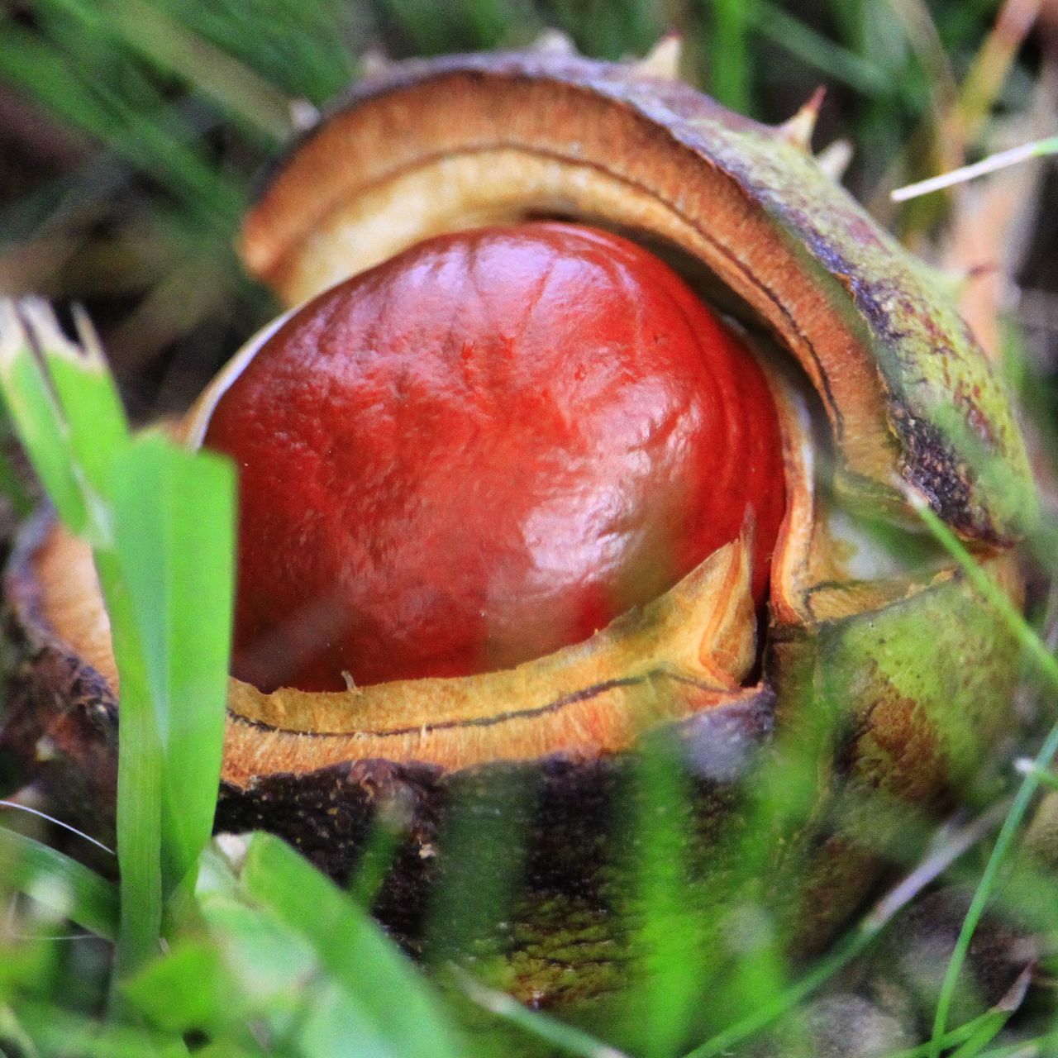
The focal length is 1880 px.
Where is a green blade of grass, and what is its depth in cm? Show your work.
Location: (174, 631)
Opposite edges: (169, 443), (184, 879)
Size in pixels = sqrt((184 - 169)**2 + (879 - 443)**2) = 436 px
Actual size ~ 2.0 cm
Depth = focal length * actual size / size in pixels = 1880 * 2.0 / 436 = 8.6 cm
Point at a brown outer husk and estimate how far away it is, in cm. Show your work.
Location: (712, 217)
Opposite edges: (358, 85), (1019, 434)
Size in pixels = sqrt((1019 - 358)**2 + (434 - 85)**2) = 747 px
Actual size ~ 4.4 cm
Depth = focal length * actual size / size in pixels = 1880 * 4.4 / 747 = 11.1 cm
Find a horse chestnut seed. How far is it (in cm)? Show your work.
Location: (484, 456)
Opposite edges: (239, 554), (751, 359)
Size in pixels = sqrt((751 - 239)**2 + (554 - 359)**2) = 548 px
Actual size ~ 3.0 cm
Depth = focal length * actual size / size in pixels = 1880 * 3.0 / 548 = 10.3 cm
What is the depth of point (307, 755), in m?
0.102
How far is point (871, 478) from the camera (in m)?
0.105
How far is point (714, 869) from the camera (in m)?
0.100
